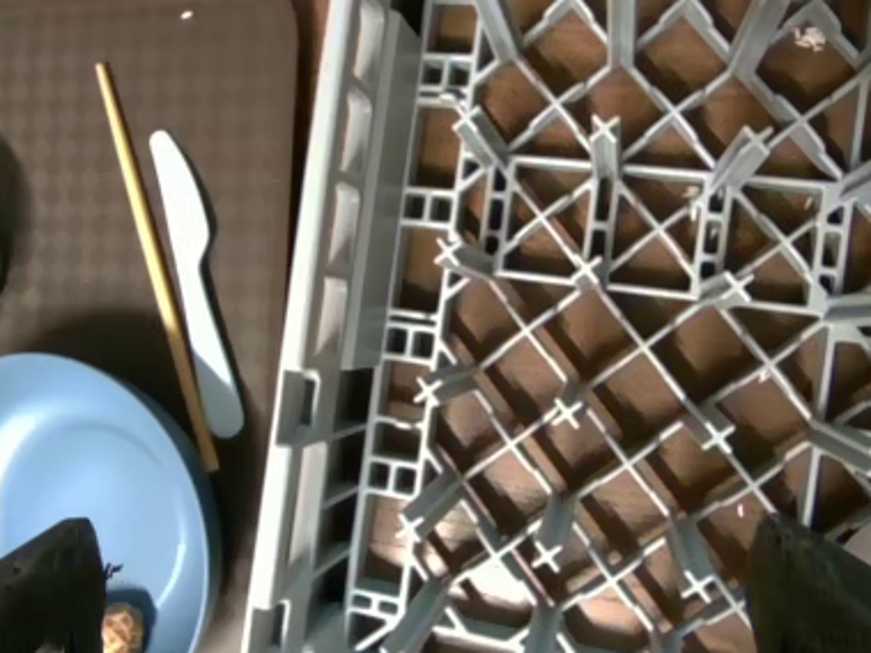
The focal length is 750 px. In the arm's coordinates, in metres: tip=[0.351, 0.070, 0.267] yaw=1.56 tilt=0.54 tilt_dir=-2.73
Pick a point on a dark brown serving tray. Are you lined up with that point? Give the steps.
Dark brown serving tray: at (187, 24)
Going straight down, the gripper lands at: (567, 415)
Gap right in the picture ≈ -0.212 m
Gap up in the picture ≈ 0.214 m
Picture right, in the arm's axes = (cos(yaw), sin(yaw)) = (cos(1.56), sin(1.56)) = (0.011, 1.000)
Picture up, in the arm's axes = (-sin(yaw), cos(yaw)) = (-1.000, 0.011)
Move = gap right · picture right + gap up · picture up = -0.212 · (0.011, 1.000) + 0.214 · (-1.000, 0.011) = (-0.216, -0.210) m
Target = tip + move = (0.351, 0.070) + (-0.216, -0.210) = (0.135, -0.140) m
Distance to move = √((-0.216)² + (-0.210)²) = 0.301 m
Lined up (within 0.02 m)? 0.301 ≥ 0.02, so no
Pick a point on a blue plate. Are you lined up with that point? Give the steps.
Blue plate: at (33, 447)
Going straight down, the gripper lands at: (567, 415)
Gap right in the picture ≈ -0.305 m
Gap up in the picture ≈ -0.027 m
Picture right, in the arm's axes = (cos(yaw), sin(yaw)) = (cos(1.56), sin(1.56)) = (0.011, 1.000)
Picture up, in the arm's axes = (-sin(yaw), cos(yaw)) = (-1.000, 0.011)
Move = gap right · picture right + gap up · picture up = -0.305 · (0.011, 1.000) + (-0.027) · (-1.000, 0.011) = (0.024, -0.305) m
Target = tip + move = (0.351, 0.070) + (0.024, -0.305) = (0.375, -0.235) m
Distance to move = √(0.024² + (-0.305)²) = 0.306 m
Lined up (within 0.02 m)? 0.306 ≥ 0.02, so no
